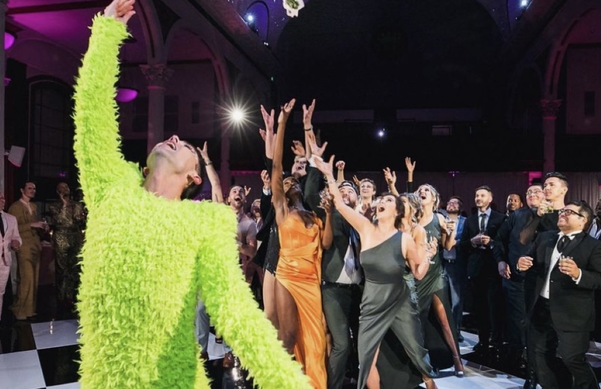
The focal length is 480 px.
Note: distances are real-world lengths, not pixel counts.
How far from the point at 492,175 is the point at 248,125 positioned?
27.7ft

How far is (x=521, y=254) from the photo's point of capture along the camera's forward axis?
4.13 metres

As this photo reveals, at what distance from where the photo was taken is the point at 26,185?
20.2 ft

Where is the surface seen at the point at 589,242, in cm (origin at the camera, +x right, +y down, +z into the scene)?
(187, 31, 308)

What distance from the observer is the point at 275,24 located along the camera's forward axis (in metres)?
16.4

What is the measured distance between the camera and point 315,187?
3374 mm

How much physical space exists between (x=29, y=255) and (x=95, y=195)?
5.39 m

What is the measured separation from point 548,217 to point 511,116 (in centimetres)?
1384

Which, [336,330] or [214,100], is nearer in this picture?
[336,330]

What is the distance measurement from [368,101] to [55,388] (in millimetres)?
15480

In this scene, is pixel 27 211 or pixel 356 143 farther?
pixel 356 143

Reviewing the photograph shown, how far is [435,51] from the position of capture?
17145mm

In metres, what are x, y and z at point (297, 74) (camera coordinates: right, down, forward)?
(-0.10, -4.53, 17.89)

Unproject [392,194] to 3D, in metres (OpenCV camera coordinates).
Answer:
(0.64, 0.00, 3.32)

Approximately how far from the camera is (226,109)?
12883 millimetres

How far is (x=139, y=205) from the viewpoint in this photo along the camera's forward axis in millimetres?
1285

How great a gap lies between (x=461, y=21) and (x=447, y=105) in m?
3.01

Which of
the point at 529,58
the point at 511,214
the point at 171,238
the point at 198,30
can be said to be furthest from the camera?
the point at 529,58

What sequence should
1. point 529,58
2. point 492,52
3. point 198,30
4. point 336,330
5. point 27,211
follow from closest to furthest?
1. point 336,330
2. point 27,211
3. point 198,30
4. point 529,58
5. point 492,52

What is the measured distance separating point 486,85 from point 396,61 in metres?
3.32

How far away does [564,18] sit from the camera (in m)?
10.5

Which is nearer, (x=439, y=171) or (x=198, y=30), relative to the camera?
(x=198, y=30)

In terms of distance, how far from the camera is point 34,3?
9539 millimetres
